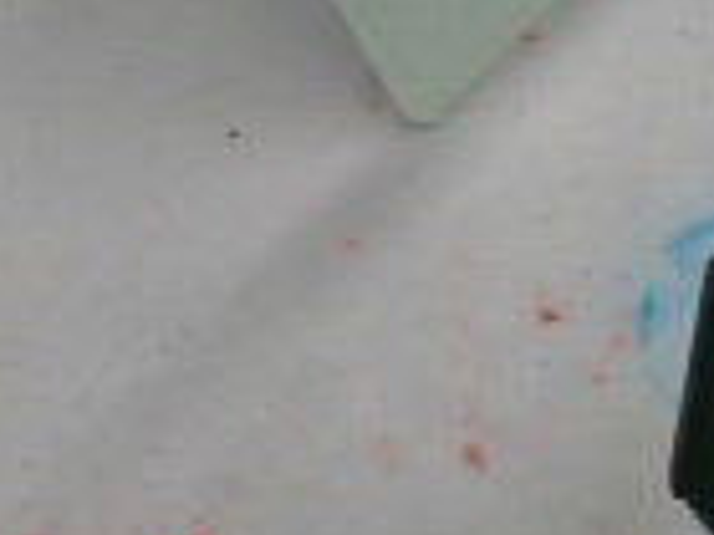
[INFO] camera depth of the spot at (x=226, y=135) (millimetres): 243
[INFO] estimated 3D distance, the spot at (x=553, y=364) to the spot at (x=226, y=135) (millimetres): 95
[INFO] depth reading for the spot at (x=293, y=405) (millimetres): 192
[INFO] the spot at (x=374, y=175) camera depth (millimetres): 224
